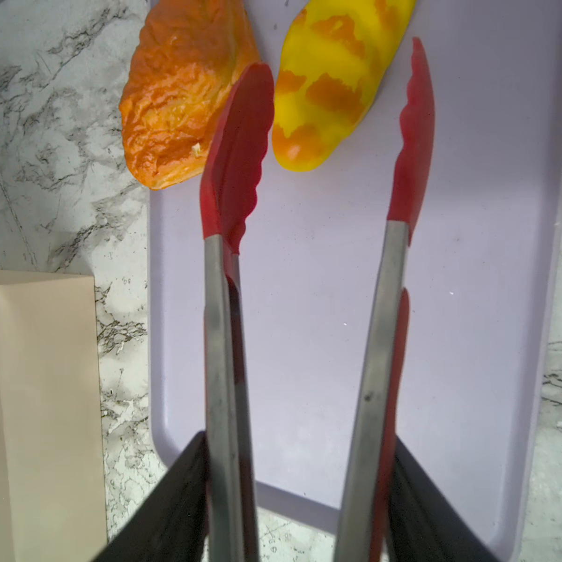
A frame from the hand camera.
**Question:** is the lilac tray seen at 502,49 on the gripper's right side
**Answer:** yes

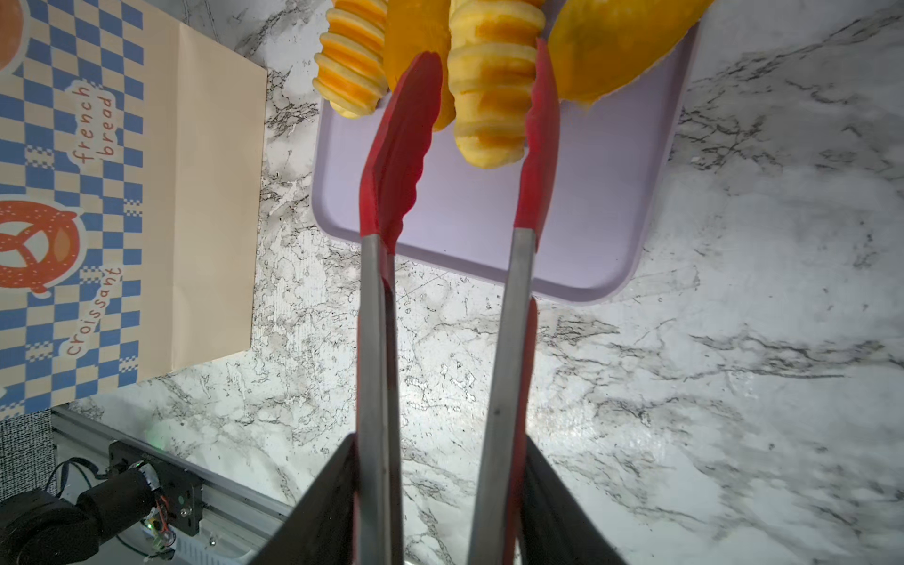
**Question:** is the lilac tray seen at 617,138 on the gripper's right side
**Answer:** yes

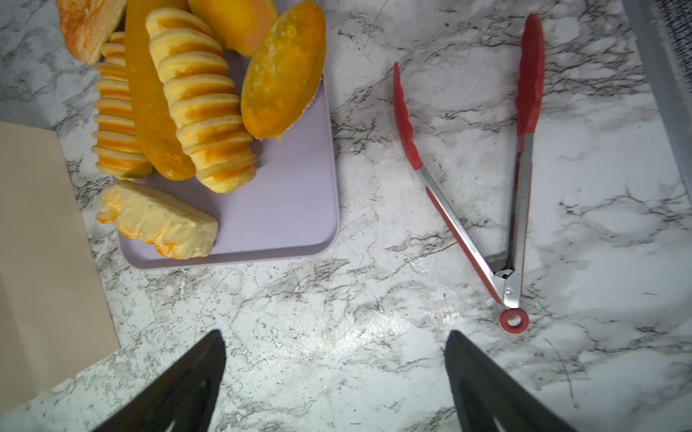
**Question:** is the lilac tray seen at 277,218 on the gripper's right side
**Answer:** no

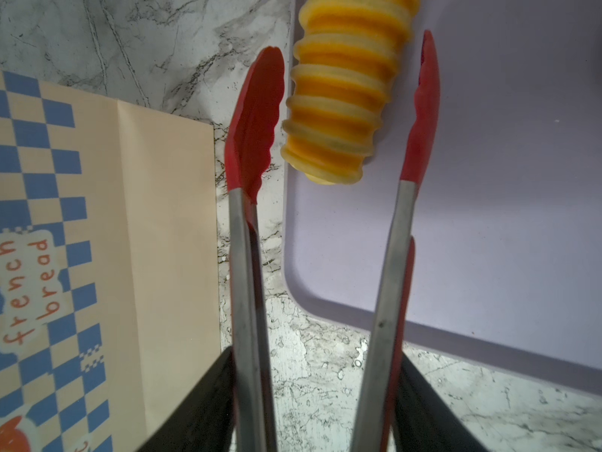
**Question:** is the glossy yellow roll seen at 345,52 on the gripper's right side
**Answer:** yes

